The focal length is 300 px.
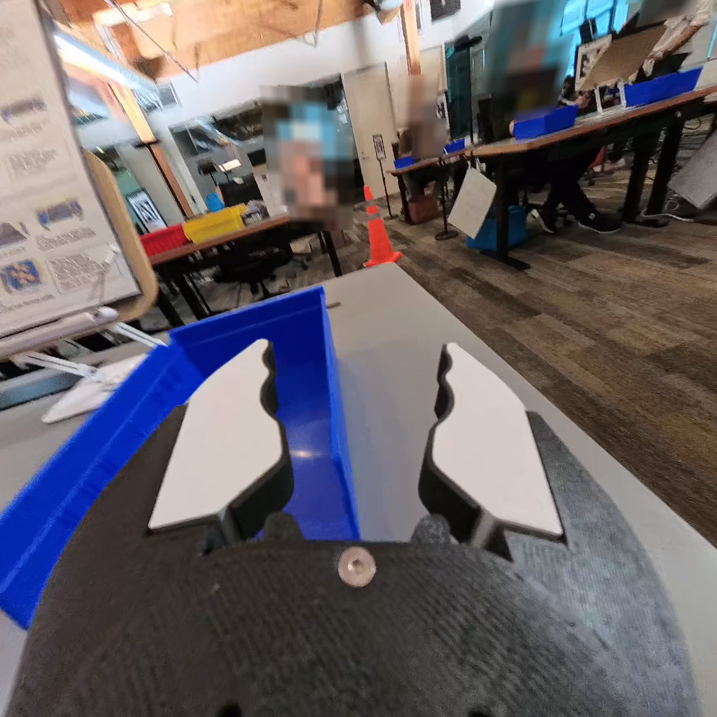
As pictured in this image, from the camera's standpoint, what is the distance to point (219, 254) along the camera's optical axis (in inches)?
69.92

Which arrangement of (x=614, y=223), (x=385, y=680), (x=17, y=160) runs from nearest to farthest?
(x=385, y=680)
(x=17, y=160)
(x=614, y=223)

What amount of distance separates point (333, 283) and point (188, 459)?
0.667m

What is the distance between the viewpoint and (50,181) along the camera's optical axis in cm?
39.7

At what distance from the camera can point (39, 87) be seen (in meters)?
0.400

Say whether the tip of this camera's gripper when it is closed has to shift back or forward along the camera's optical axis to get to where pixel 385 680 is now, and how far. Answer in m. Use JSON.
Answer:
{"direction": "back", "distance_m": 0.106}

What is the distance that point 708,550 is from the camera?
0.540 ft

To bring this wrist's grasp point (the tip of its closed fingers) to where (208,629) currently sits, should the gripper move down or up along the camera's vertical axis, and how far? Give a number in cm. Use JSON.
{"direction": "down", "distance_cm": 4.6}

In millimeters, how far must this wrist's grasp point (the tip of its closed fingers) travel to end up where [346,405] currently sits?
205

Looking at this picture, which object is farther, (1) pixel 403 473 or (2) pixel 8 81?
(2) pixel 8 81

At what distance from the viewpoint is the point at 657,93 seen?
5.646 feet

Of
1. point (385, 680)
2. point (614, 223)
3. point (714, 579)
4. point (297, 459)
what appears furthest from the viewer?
point (614, 223)

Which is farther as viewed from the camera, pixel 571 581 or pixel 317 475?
pixel 317 475

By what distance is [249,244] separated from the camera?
70.57 inches

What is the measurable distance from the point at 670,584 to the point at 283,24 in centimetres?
757.0

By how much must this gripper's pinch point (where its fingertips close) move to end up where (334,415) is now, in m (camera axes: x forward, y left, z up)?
(0.034, 0.014, -0.041)

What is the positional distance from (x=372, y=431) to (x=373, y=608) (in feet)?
0.841

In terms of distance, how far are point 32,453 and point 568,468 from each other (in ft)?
2.078

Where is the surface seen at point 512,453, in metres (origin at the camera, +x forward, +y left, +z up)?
(0.076, -0.039, -0.024)

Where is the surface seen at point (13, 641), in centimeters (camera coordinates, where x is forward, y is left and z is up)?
(22.0, 25.3, -20.7)

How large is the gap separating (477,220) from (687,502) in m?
2.157

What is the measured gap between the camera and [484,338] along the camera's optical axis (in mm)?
1569

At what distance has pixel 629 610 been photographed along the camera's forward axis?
49mm

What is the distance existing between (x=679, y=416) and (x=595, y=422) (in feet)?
0.767

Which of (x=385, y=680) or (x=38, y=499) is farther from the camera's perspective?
(x=38, y=499)

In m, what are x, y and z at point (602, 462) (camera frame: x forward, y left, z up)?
(0.217, -0.176, -0.075)

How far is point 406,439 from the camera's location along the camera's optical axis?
0.917 feet
